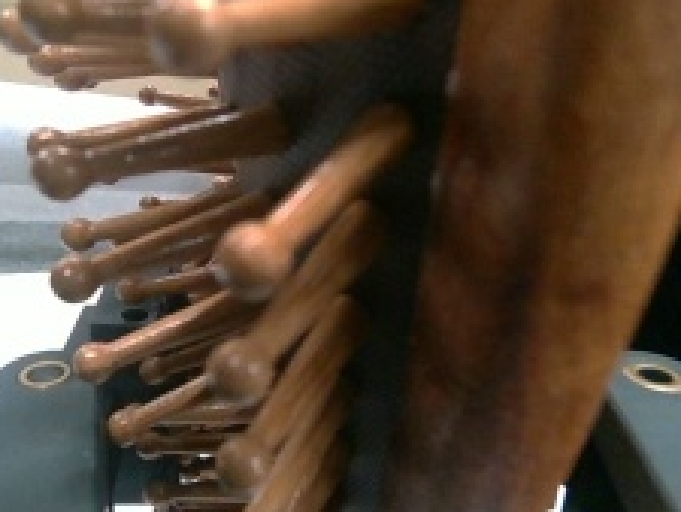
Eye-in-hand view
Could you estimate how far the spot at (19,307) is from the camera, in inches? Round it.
~13 inches
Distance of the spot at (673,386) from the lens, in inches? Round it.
~3 inches
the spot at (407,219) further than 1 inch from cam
Yes
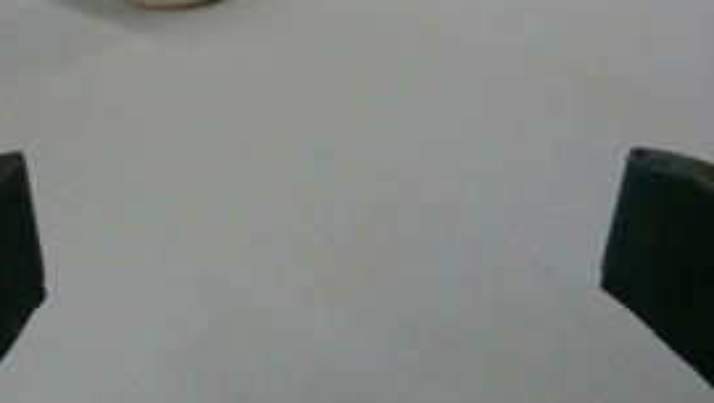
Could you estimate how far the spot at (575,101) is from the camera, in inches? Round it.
~10 inches
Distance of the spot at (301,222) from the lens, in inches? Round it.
~8 inches
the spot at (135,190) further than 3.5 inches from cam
Yes
